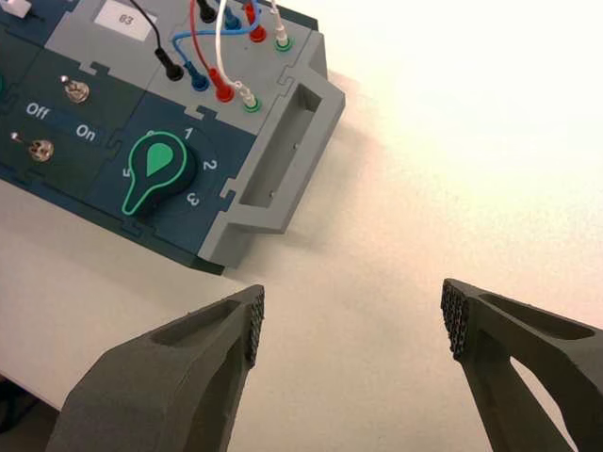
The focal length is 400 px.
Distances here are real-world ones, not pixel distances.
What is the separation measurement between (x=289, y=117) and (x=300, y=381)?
0.211 m

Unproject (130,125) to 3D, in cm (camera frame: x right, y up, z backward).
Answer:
(-13.2, 7.8, -32.0)

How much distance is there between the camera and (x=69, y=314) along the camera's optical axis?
1.218 ft

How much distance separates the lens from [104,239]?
38.0 cm

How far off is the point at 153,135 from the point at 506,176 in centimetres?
28.3

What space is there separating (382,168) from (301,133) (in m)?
0.078

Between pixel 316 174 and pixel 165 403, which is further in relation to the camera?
pixel 316 174

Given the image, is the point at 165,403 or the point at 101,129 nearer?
the point at 165,403

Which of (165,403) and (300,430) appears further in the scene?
(300,430)

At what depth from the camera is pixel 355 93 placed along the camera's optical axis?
361 millimetres

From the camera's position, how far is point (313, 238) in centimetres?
34.1

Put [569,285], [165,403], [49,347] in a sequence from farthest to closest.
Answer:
[49,347], [569,285], [165,403]

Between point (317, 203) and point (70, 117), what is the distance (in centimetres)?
20.8

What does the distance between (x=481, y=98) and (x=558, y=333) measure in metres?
0.310

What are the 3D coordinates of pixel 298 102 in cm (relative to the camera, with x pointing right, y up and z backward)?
(-0.2, 9.8, -31.6)

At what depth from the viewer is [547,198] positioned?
32.1cm

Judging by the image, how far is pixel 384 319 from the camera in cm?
32.1

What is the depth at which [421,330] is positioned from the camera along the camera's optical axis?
31.6 cm

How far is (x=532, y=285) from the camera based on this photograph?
310mm

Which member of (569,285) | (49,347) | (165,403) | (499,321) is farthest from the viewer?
(49,347)

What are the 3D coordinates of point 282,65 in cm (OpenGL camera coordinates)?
(-1.4, 12.6, -31.5)

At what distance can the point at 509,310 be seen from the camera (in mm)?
102

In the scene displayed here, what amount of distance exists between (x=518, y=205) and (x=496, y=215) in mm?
21
